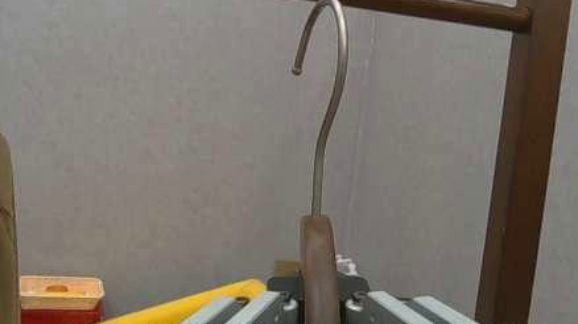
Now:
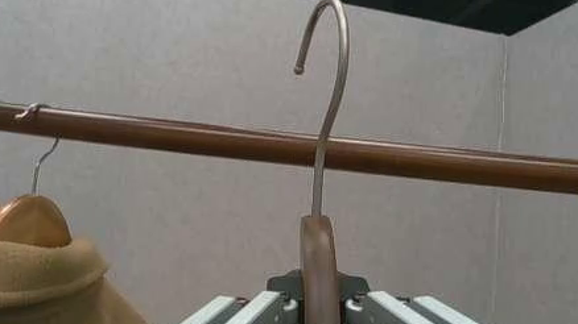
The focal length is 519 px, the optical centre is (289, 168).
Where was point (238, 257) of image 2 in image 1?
[117, 157]
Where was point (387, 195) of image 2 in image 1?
[263, 106]
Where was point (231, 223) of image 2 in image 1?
[111, 124]
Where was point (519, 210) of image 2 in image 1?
[378, 124]
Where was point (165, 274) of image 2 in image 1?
[42, 171]
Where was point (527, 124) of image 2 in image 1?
[391, 47]
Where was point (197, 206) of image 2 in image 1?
[76, 105]
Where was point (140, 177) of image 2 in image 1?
[15, 72]
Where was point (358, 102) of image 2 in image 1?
[240, 14]
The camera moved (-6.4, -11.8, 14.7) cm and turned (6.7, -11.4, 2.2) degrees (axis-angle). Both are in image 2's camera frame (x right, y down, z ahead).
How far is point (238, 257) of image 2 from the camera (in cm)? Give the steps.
In image 1: (117, 157)
Lens distortion: small
Without the rotation = (117, 157) rotated by (-6.7, 11.4, -2.2) degrees = (226, 222)
Shift in y = 222 - 257 = -35 px
Pixels from centre = 222 - 168 = 54 px
Depth = (focal length · move down - pixels from centre · move ahead) / shift = (519 · (-11.8) - 54 · 14.7) / (-35) = (-6124.2 - 793.8) / (-35) = -6918 / (-35) = 197.7 cm
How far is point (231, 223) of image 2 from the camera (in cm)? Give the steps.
In image 1: (111, 124)
Lens distortion: small
Without the rotation = (111, 124) rotated by (-6.7, 11.4, -2.2) degrees = (220, 190)
Shift in y = 190 - 223 = -33 px
Pixels from centre = 190 - 168 = 22 px
Depth = (focal length · move down - pixels from centre · move ahead) / shift = (519 · (-11.8) - 22 · 14.7) / (-33) = (-6124.2 - 323.4) / (-33) = -6447.6 / (-33) = 195.4 cm
